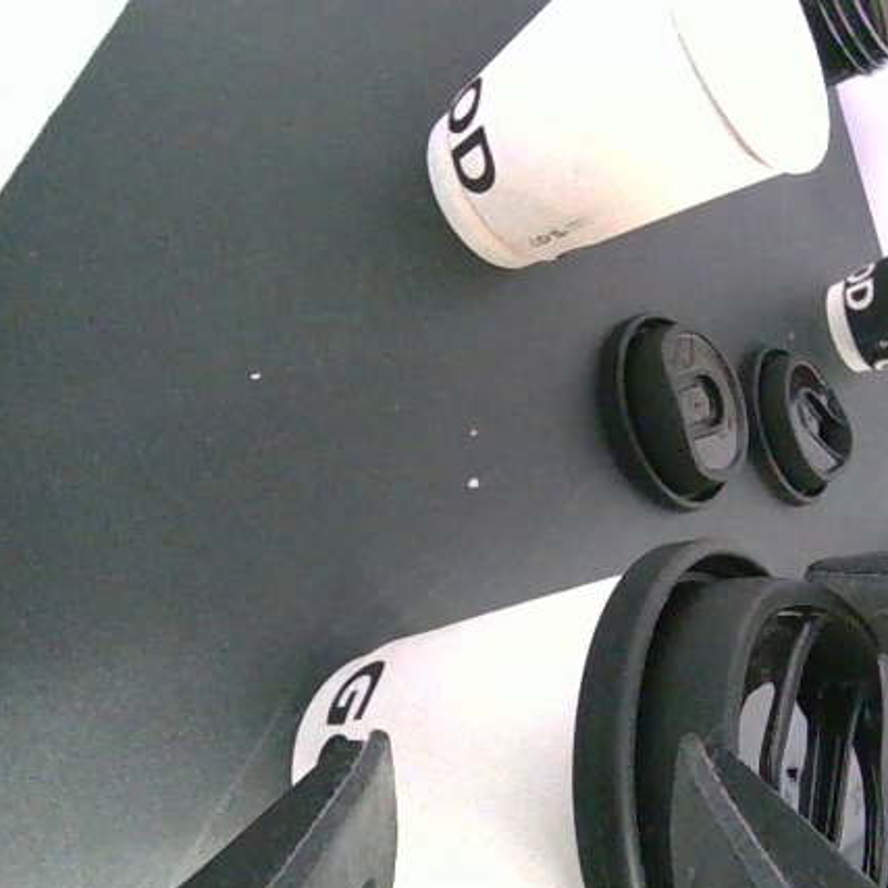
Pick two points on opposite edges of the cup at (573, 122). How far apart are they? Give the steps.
Physical size ≈ 13.1 cm
Edges: (429, 172), (813, 40)
Size in pixels = √((813 − 429)² + (172 − 40)²) = 406 px
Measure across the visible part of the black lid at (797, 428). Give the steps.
Physical size ≈ 7.6 cm
Edges: (761, 354), (826, 485)
Size in pixels = √((826 − 761)² + (485 − 354)²) = 146 px
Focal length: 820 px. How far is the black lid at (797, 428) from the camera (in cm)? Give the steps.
Distance from the camera = focal length × physical size / size in pixels = 820 × 7.6 / 146 = 42.7 cm
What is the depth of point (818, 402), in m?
0.44
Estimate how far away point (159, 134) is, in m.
0.21
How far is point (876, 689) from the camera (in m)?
0.16
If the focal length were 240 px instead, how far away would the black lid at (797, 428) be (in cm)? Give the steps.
Distance from the camera = focal length × physical size / size in pixels = 240 × 7.6 / 146 = 12.5 cm
